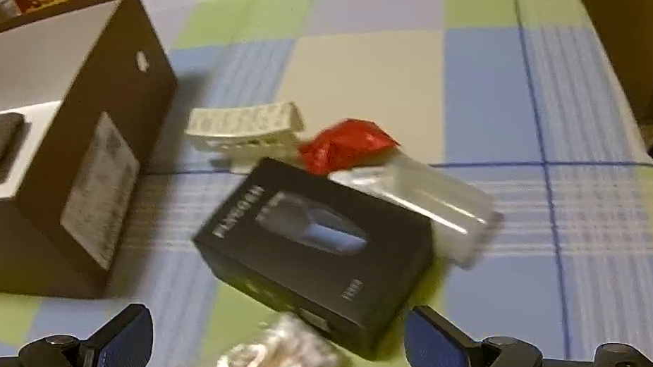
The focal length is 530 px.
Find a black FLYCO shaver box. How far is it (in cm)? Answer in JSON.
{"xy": [324, 252], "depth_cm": 29.5}
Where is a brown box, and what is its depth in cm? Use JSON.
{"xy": [86, 70], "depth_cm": 35.7}
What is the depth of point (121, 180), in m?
0.397
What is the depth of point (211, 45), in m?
0.543
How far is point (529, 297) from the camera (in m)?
0.287
